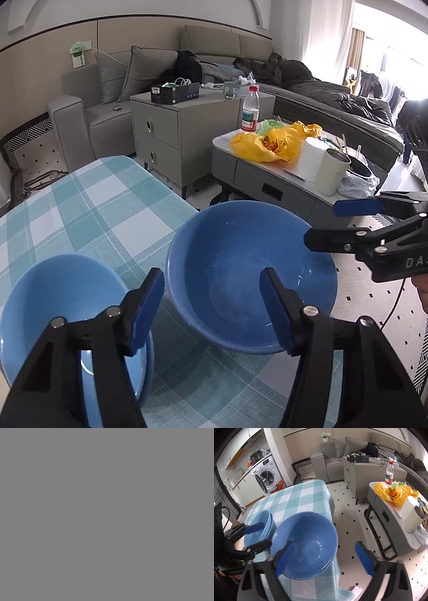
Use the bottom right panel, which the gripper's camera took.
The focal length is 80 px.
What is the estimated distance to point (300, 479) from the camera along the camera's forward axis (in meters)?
1.676

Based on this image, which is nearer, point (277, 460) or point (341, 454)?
point (277, 460)

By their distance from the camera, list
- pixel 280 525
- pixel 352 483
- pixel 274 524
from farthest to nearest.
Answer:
pixel 352 483, pixel 274 524, pixel 280 525

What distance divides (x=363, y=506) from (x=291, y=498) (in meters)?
0.772

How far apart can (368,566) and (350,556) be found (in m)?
0.608

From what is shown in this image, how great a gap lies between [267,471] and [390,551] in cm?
212.2

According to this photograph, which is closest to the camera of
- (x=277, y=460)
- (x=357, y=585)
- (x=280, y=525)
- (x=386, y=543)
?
(x=280, y=525)

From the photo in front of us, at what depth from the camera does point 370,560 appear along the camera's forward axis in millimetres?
70

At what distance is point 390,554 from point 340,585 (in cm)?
50.8

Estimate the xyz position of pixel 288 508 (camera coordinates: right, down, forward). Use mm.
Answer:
(-186, -58, 385)

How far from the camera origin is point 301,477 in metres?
1.742

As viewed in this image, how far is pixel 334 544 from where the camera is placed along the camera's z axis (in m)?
0.161

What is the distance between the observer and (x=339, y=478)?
3.962ft

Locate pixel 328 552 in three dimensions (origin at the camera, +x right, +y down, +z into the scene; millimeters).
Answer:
(8, 78, 185)

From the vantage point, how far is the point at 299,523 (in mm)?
234

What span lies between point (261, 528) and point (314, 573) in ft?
0.522

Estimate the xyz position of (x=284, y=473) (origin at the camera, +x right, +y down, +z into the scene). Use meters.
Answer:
(-0.768, -0.886, 1.214)

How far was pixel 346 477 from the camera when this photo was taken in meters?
0.900

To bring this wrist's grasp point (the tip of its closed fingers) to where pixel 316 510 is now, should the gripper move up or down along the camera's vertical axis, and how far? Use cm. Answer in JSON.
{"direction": "up", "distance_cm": 7.4}

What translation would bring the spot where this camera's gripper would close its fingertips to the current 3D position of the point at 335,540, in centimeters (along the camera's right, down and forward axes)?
(2.0, 0.3, 2.5)

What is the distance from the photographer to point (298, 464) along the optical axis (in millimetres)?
1518

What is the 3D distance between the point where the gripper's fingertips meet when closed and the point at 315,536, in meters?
0.116

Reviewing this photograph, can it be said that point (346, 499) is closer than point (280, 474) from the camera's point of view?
Yes

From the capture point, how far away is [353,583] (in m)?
0.461

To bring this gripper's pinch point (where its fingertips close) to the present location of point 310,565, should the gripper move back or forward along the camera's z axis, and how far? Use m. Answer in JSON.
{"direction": "forward", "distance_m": 0.064}

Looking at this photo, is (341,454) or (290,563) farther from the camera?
(341,454)

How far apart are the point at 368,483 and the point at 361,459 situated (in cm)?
24.6
